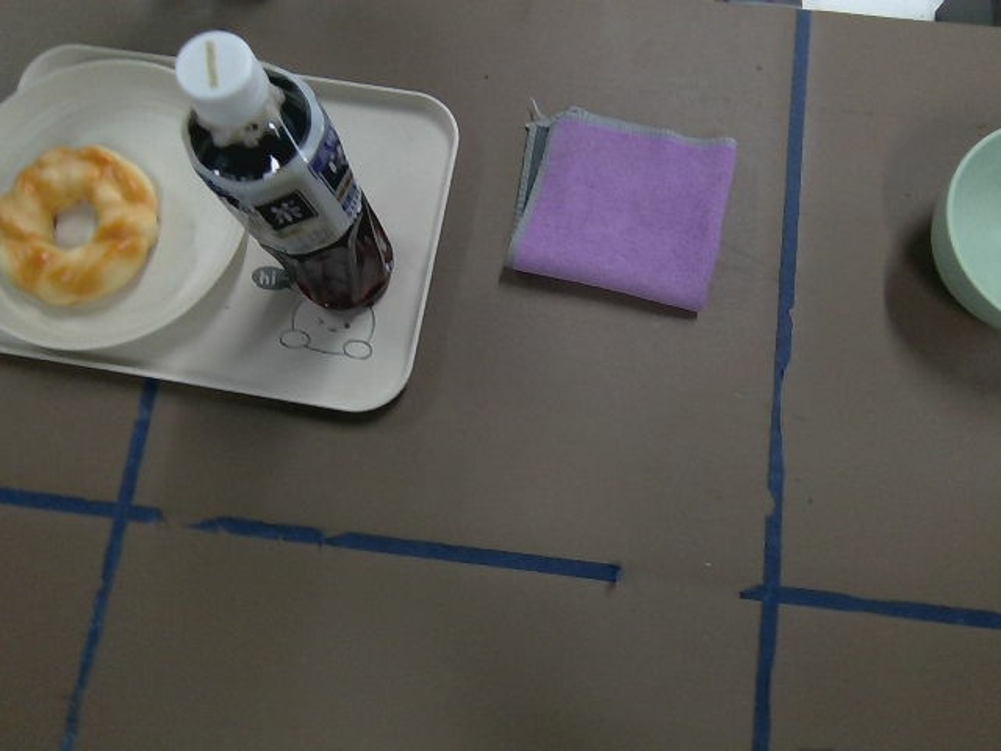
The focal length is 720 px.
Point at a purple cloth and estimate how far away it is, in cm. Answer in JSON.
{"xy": [623, 202], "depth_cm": 46.5}
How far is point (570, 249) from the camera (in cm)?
45.0
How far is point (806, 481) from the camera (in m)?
0.44
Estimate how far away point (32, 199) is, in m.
0.45
